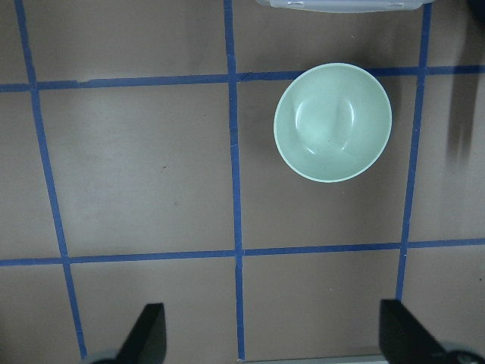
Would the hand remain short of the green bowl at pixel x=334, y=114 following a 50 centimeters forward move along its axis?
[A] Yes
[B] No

B

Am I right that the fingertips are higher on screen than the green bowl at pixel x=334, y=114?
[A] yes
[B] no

B

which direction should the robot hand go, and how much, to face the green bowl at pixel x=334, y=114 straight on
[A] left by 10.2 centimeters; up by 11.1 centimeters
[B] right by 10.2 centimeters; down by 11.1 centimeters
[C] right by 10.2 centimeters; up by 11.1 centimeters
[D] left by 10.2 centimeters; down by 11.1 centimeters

C

